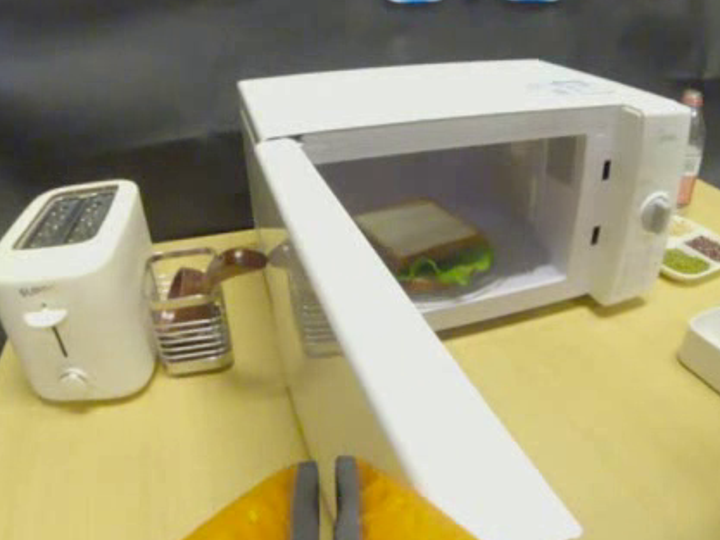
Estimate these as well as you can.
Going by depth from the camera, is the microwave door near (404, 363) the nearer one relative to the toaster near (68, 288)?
Yes
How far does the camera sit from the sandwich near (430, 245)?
24 inches
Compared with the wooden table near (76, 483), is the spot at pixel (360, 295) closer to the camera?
Yes
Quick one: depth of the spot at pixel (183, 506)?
16 inches
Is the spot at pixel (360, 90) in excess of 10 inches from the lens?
Yes
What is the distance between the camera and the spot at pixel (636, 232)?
22 inches
